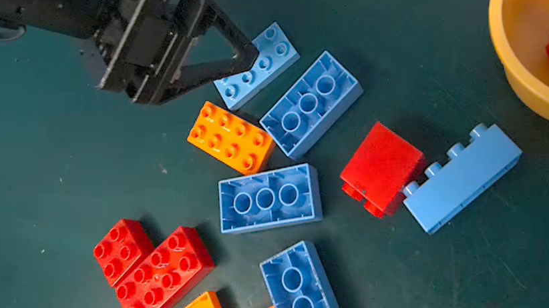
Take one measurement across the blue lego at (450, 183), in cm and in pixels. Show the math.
Real size ~ 6.4 cm
Opposite edges: (413, 215), (506, 136)
Apparent size = sqrt((506 - 413)**2 + (215 - 136)**2) = 122 px
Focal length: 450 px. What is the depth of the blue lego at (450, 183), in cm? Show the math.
Depth = focal length * real size / apparent size = 450 * 6.4 / 122 = 23.6 cm
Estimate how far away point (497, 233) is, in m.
0.258
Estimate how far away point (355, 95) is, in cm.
30.3
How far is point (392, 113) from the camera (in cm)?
30.1
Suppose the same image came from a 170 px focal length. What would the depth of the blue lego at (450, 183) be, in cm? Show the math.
Depth = focal length * real size / apparent size = 170 * 6.4 / 122 = 8.9 cm
